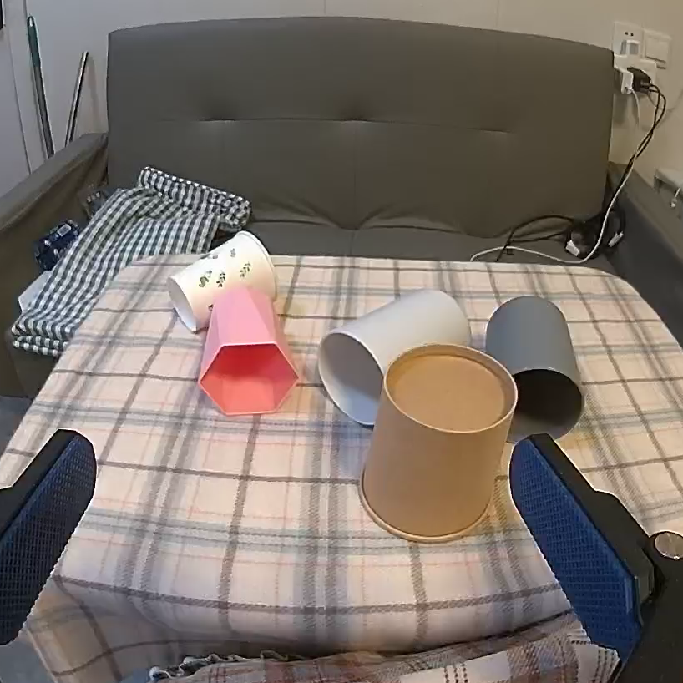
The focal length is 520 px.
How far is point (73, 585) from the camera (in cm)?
24.2
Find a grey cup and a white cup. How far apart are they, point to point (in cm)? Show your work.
Grey cup: at (526, 331), depth: about 34.1 cm
White cup: at (345, 358), depth: about 37.0 cm
Difference across the image: about 13.0 cm
Depth difference = 37.0 - 34.1 = 2.9 cm
Distance = sqrt(difference across the image^2 + depth difference^2) = sqrt(13.0^2 + 2.9^2) = 13.3 cm
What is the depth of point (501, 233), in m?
1.08
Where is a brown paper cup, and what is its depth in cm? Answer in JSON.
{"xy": [447, 399], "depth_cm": 26.3}
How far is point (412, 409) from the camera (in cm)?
25.7
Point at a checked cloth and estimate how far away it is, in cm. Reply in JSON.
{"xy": [225, 535], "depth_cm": 27.8}
